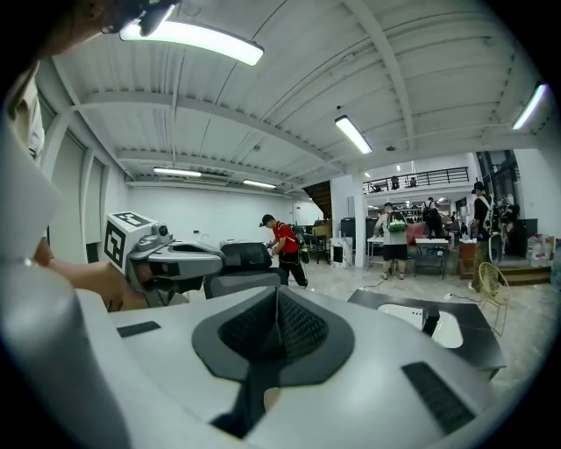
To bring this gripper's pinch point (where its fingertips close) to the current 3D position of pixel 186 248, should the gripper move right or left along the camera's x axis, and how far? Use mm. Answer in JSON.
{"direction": "left", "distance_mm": 157}

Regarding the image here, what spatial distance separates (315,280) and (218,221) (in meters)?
3.573

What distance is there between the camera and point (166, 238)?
0.623ft

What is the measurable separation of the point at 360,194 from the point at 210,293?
3830 mm

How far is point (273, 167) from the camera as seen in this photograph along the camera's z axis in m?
3.843

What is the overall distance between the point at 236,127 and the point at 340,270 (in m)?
3.872

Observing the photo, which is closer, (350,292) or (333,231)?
(350,292)

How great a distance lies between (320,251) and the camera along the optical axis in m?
4.070

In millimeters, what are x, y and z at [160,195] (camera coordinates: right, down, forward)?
(-3778, -820, 3295)

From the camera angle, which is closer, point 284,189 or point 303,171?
point 303,171

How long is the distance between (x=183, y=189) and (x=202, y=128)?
8.758ft

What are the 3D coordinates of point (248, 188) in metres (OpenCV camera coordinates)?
(-1.196, -1.250, 4.732)

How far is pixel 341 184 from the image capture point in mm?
4448

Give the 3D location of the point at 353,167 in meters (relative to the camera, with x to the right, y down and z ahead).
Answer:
(2.076, -1.548, 3.371)

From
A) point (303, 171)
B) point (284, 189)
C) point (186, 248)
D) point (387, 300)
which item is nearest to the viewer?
point (186, 248)

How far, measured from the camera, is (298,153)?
3.026 m

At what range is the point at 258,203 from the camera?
5.190 m

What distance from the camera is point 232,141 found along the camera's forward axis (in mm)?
2377

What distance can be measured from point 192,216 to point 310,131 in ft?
13.535

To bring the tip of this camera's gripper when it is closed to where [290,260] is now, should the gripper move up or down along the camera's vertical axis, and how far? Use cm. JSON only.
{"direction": "down", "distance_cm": 60.1}

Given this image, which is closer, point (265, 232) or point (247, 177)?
point (247, 177)

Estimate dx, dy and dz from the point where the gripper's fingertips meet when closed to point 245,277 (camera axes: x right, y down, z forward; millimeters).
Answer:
(-217, 301, 689)

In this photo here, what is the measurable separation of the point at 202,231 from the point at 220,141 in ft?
9.731

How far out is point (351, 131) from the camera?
5.286 feet

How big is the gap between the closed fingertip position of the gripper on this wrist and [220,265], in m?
0.107

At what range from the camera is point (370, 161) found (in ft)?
9.864

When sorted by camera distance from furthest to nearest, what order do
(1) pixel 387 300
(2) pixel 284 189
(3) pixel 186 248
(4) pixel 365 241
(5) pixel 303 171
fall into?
(2) pixel 284 189
(5) pixel 303 171
(4) pixel 365 241
(1) pixel 387 300
(3) pixel 186 248
